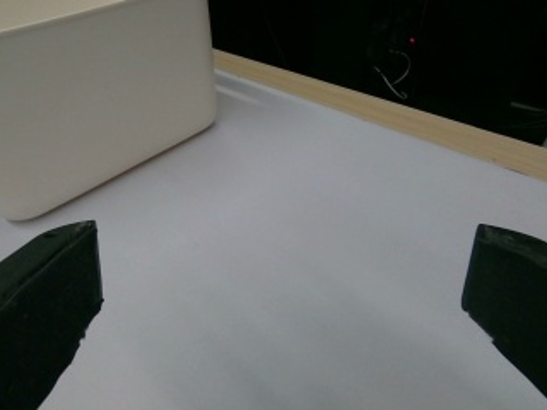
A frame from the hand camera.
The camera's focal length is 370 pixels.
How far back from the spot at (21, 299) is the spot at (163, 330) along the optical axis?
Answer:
~170 mm
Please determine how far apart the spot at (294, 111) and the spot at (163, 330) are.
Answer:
~293 mm
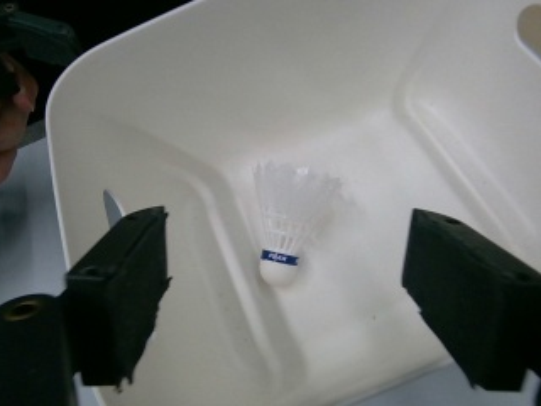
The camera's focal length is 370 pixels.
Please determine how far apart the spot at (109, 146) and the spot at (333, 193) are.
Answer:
~164 mm
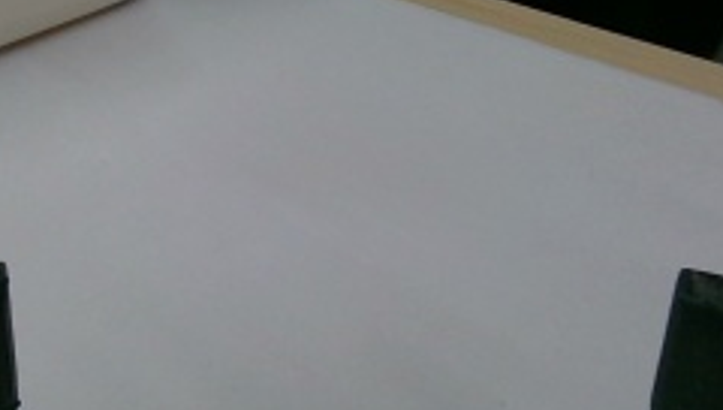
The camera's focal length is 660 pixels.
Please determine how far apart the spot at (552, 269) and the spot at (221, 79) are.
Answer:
~190 mm
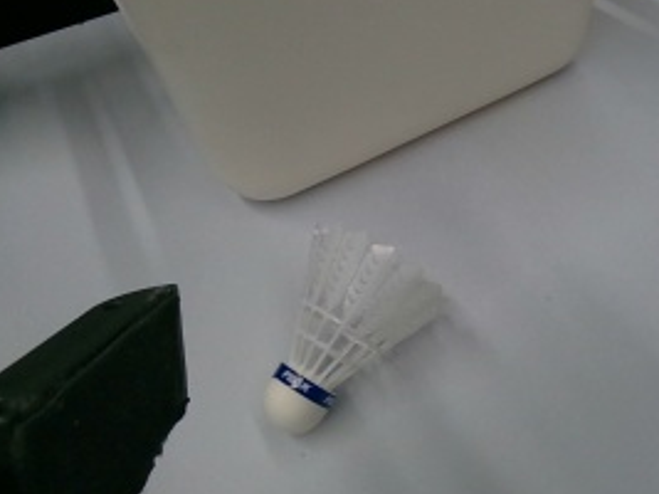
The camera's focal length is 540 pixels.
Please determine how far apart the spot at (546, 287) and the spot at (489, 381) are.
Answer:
~55 mm
